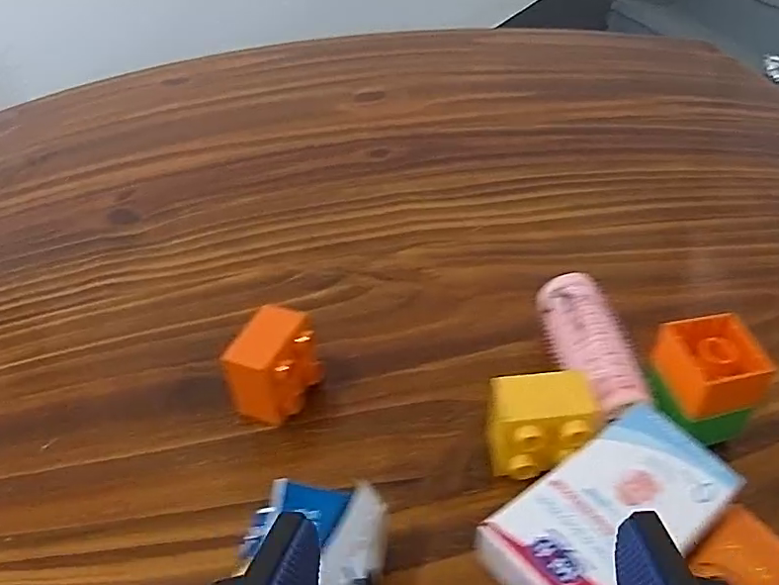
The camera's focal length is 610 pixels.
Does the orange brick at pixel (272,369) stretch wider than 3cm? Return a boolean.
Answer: True
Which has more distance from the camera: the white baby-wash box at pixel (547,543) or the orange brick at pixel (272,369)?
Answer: The orange brick, I'd say.
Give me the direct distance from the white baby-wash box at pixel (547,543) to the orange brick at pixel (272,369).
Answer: Best guess: 11cm.
